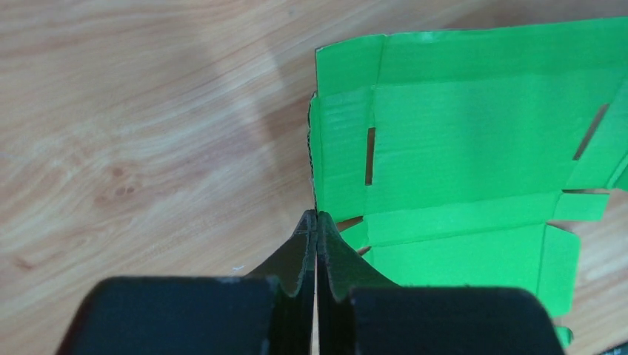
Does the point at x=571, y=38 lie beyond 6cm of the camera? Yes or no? yes
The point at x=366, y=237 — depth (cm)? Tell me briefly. I'd estimate 19.2cm.
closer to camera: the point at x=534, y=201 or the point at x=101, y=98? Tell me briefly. The nearer one is the point at x=101, y=98.
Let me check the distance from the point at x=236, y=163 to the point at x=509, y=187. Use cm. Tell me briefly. roughly 15.9cm
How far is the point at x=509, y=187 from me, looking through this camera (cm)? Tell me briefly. I'd say 18.9cm.
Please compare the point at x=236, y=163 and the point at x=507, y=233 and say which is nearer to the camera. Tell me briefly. The point at x=236, y=163, it seems.
